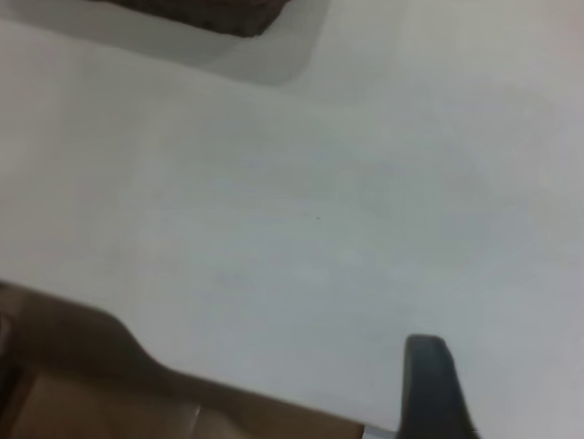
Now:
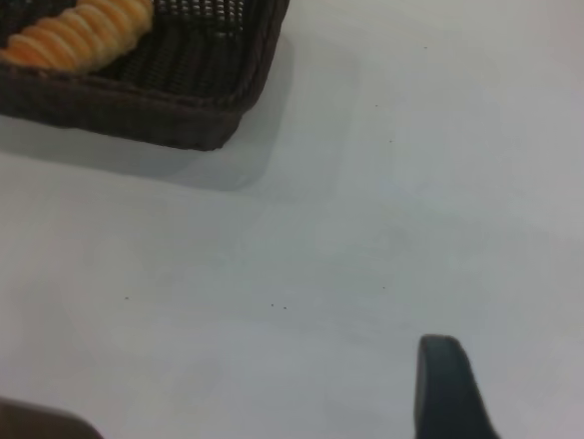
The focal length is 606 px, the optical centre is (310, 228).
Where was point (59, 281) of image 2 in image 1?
[89, 171]
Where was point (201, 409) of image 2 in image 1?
[229, 312]
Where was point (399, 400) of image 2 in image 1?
[430, 320]
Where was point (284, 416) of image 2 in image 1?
[311, 326]
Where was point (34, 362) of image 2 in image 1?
[64, 252]
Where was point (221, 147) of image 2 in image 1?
[260, 34]
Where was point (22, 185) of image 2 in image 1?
[51, 63]
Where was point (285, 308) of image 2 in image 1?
[319, 217]
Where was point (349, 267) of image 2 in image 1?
[391, 178]
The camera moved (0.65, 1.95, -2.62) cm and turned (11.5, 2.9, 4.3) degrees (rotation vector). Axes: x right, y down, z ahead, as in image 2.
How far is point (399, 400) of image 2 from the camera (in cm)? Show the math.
In image 1: (430, 320)
Lens distortion: small
Corrected for the turn = (430, 320) rotated by (-11.5, -2.9, -4.3) degrees = (415, 440)
Disparity in y = 440 - 400 = 40 px
Pixels from centre = 440 - 228 = 212 px
Depth = (focal length * move down - pixels from centre * move ahead) / disparity = (606 * 1.95 - 212 * (-2.62)) / 40 = (1181.7 - (-555.44)) / 40 = 1737.14 / 40 = 43.4 cm
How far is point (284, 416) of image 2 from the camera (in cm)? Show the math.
In image 1: (311, 326)
Lens distortion: small
Corrected for the turn = (311, 326) rotated by (-11.5, -2.9, -4.3) degrees = (292, 458)
Disparity in y = 458 - 416 = 42 px
Pixels from centre = 458 - 228 = 230 px
Depth = (focal length * move down - pixels from centre * move ahead) / disparity = (606 * 1.95 - 230 * (-2.62)) / 42 = (1181.7 - (-602.6)) / 42 = 1784.3 / 42 = 42.5 cm
